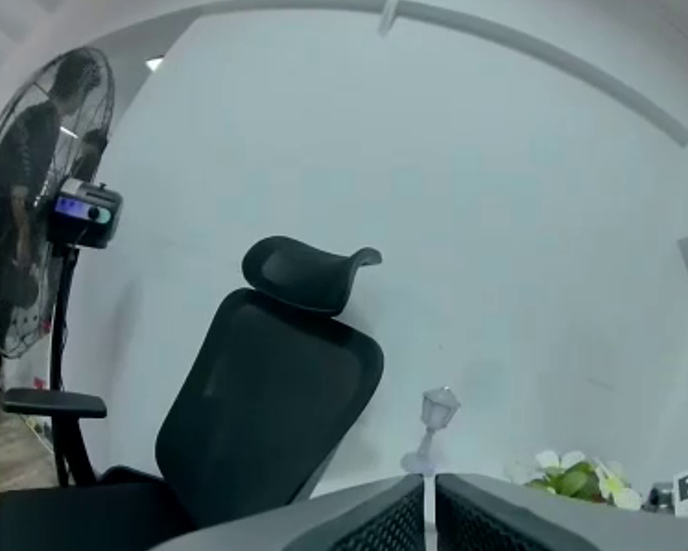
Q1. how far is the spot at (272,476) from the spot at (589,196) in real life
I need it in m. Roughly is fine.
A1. 1.05 meters

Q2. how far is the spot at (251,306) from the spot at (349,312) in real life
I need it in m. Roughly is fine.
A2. 0.24 meters

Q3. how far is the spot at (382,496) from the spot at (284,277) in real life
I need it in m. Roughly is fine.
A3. 0.55 meters

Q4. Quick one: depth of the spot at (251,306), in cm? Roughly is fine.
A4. 66 centimeters

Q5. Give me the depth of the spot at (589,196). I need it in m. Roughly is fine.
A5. 0.63 meters

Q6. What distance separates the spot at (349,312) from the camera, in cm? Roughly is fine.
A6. 72 centimeters

